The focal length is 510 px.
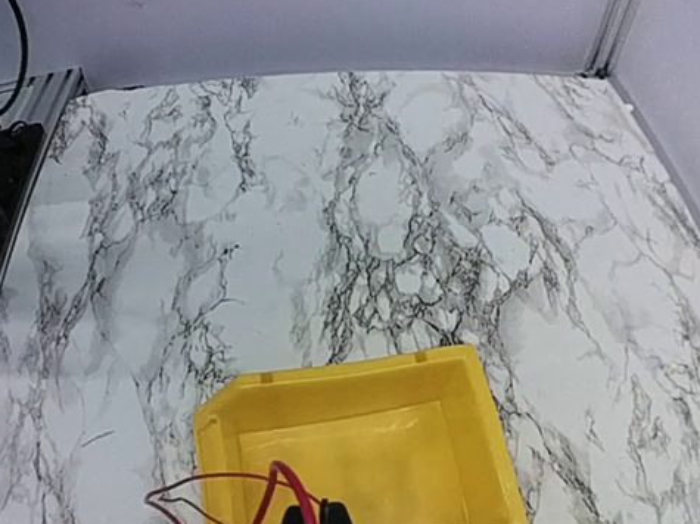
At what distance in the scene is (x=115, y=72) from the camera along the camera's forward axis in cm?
60.2

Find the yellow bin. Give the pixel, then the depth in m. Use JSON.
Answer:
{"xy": [339, 374], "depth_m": 0.280}

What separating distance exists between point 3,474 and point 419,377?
313 mm

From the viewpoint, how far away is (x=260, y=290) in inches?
15.72

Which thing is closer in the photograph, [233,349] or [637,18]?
[233,349]

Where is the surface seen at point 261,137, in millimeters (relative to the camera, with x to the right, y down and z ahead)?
(-89, -127, 501)

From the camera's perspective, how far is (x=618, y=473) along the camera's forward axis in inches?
12.74

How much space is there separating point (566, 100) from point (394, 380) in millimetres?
451

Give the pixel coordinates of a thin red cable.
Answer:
(277, 473)

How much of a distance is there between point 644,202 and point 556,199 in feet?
0.37

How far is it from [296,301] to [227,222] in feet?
0.33

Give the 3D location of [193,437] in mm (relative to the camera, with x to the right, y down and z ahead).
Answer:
(-108, 123, 329)

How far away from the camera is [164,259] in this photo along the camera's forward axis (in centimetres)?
41.2

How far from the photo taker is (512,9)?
58.8cm

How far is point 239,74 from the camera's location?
0.63 meters

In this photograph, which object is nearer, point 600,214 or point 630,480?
point 630,480

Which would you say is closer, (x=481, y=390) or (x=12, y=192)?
(x=481, y=390)

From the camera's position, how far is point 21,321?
369 mm

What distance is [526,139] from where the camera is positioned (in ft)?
1.71
